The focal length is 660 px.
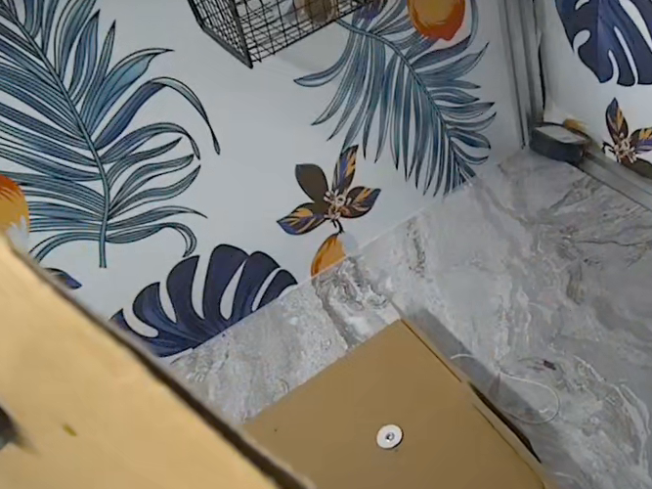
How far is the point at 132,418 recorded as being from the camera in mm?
120

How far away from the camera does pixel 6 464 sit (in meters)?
0.18

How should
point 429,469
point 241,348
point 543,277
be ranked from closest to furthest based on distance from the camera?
1. point 429,469
2. point 543,277
3. point 241,348

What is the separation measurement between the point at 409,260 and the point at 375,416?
221 millimetres

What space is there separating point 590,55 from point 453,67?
0.564 feet

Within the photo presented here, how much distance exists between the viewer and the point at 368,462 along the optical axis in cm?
59.4

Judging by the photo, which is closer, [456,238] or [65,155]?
[65,155]

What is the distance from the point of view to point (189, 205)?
79.5 centimetres

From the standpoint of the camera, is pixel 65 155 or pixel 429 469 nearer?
pixel 429 469

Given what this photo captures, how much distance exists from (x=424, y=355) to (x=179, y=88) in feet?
1.14

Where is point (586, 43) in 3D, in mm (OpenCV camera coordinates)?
(319, -228, 793)

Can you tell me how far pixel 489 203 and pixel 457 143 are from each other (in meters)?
0.11

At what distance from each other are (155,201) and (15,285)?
67.6cm

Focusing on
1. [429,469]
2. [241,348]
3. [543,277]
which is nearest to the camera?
[429,469]

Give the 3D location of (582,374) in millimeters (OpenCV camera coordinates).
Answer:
(245, 114, 586)

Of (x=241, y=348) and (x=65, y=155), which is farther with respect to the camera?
(x=241, y=348)

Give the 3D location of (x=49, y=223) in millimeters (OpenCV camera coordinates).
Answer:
(-259, -11, 743)

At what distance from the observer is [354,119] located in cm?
83.3

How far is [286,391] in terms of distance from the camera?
70.1 centimetres

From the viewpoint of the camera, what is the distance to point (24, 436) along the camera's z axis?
160mm

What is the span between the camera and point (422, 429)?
597 millimetres

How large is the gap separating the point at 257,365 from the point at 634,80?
20.76 inches

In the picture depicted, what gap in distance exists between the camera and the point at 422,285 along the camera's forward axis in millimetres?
756
